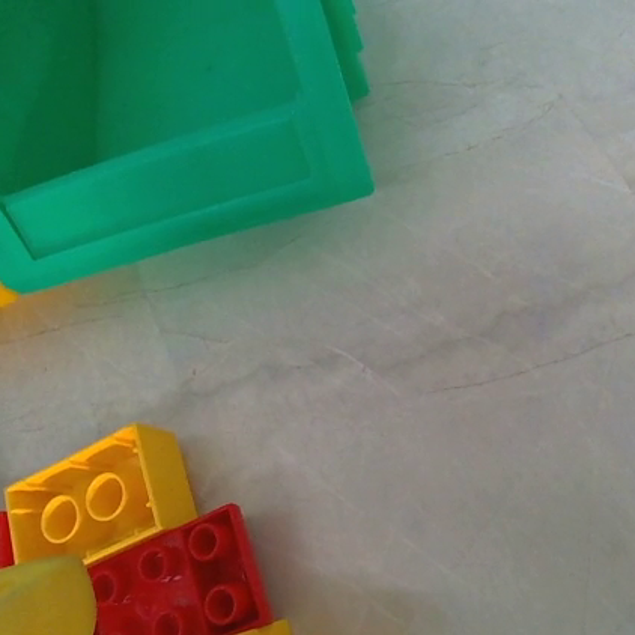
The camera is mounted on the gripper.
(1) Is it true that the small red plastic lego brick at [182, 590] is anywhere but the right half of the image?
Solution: Yes
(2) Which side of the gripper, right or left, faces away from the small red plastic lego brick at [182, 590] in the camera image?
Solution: Right
